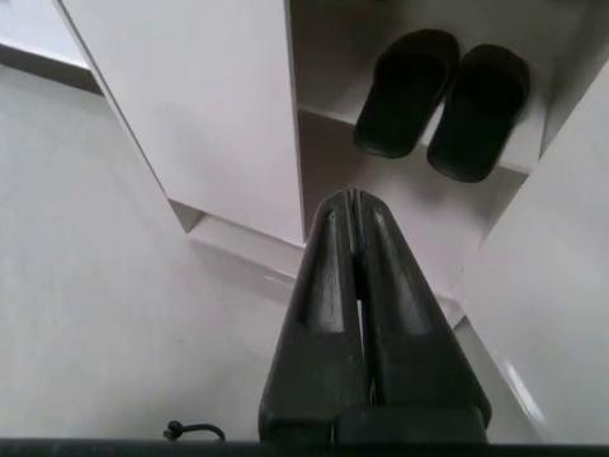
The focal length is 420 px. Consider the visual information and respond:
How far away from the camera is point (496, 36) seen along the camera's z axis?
43.0 centimetres

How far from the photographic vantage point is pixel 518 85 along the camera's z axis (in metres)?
0.374

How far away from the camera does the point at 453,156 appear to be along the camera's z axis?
37.1 centimetres

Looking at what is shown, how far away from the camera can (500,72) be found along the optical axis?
1.255 feet

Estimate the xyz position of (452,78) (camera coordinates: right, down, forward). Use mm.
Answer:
(145, -147, 398)

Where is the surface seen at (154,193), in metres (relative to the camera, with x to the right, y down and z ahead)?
(-0.308, -0.072, 0.865)

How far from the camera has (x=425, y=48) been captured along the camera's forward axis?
403mm

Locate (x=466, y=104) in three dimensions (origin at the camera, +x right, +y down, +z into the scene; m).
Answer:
(0.153, -0.117, 0.382)

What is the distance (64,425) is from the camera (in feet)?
2.234

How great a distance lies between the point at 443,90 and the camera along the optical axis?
1.294 feet

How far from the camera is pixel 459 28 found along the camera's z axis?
17.31 inches

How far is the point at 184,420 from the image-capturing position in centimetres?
66.0
